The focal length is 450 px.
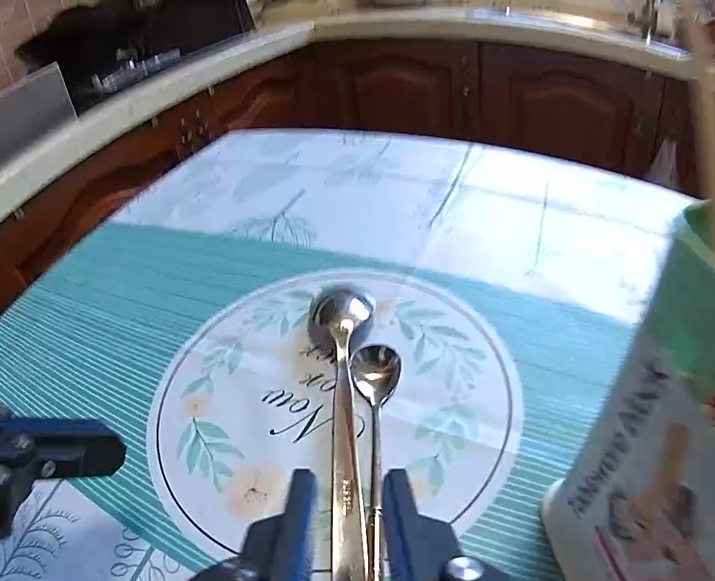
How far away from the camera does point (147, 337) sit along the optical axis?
0.28 m

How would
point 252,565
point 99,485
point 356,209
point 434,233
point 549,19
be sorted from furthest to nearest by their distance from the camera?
point 549,19 → point 356,209 → point 434,233 → point 99,485 → point 252,565

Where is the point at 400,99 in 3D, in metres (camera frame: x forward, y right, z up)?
(0.891, 0.090, 0.407)

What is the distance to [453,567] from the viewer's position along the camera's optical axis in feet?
0.23

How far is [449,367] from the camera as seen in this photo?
0.774ft

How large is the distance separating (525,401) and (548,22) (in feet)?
2.96

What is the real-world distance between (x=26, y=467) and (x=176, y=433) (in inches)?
4.66

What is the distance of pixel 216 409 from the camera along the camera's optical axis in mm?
228

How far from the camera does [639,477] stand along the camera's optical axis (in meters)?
0.10

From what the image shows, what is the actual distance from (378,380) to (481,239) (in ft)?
0.51

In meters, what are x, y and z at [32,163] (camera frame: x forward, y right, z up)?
(0.389, -0.351, 0.157)

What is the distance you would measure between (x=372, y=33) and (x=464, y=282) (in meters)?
0.74

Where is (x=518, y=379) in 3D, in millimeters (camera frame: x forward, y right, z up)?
(225, 85, -45)

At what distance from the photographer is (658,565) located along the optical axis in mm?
93

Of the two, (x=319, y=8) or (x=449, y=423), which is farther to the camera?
(x=319, y=8)

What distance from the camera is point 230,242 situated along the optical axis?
1.172 feet

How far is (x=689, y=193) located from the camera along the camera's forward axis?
72.4cm

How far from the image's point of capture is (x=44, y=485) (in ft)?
0.64

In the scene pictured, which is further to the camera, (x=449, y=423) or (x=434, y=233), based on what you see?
(x=434, y=233)

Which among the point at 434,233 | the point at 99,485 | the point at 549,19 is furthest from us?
the point at 549,19

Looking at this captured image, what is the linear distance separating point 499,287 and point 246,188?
27.0cm

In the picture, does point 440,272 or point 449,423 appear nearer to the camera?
point 449,423

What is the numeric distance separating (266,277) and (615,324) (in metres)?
0.23
